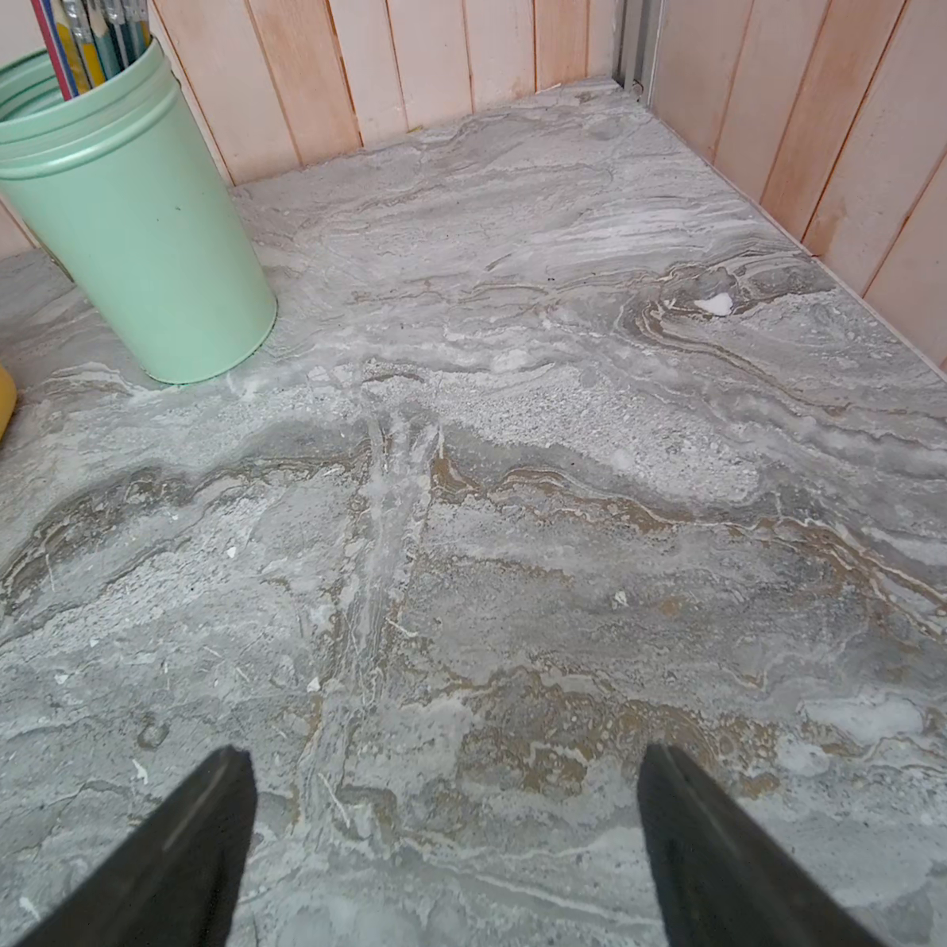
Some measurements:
[request] How far am I from the mint-green pen cup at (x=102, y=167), measured at the fingertips?
[reply] ~31.4 centimeters
